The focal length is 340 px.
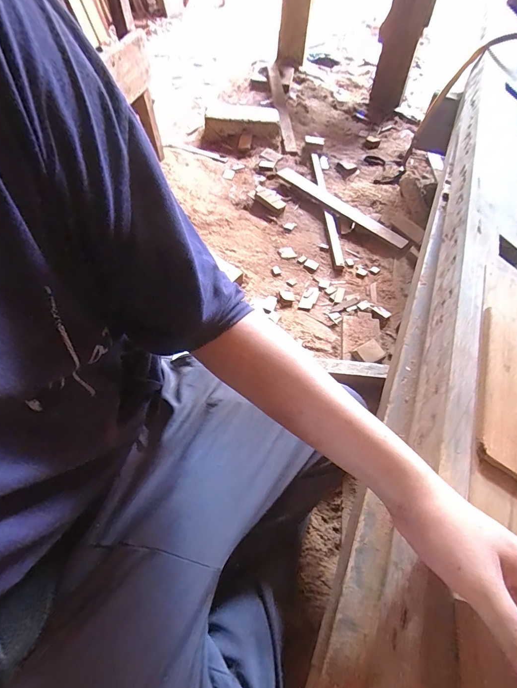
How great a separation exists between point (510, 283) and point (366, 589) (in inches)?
17.75

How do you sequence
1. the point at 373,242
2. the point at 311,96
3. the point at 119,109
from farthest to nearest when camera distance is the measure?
the point at 311,96
the point at 373,242
the point at 119,109

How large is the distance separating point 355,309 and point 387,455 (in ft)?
2.084

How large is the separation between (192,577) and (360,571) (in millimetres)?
188

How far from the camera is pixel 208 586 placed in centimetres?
38.3

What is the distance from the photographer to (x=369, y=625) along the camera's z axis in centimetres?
30.3

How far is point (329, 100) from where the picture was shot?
1683mm

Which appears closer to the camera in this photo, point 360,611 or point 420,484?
point 420,484

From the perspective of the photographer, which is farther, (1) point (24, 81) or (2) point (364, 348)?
(2) point (364, 348)

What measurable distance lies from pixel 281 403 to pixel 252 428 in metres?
0.131

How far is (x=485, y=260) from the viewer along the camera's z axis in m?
0.481

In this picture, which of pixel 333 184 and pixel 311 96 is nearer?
pixel 333 184

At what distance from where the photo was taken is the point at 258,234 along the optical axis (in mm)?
1039

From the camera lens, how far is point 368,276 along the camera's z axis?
3.079ft

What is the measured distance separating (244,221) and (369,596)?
993 millimetres

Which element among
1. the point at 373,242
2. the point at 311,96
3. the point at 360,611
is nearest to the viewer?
the point at 360,611

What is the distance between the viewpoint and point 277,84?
1.684 meters

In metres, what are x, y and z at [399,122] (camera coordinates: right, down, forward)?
(0.595, -0.924, 1.416)

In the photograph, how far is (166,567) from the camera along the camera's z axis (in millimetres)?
377

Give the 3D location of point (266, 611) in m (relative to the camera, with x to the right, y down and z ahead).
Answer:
(0.012, 0.361, 0.445)

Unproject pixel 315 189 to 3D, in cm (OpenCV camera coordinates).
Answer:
(19.6, -51.7, 114.2)

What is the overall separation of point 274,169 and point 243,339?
3.488 ft

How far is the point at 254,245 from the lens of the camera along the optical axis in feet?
3.293
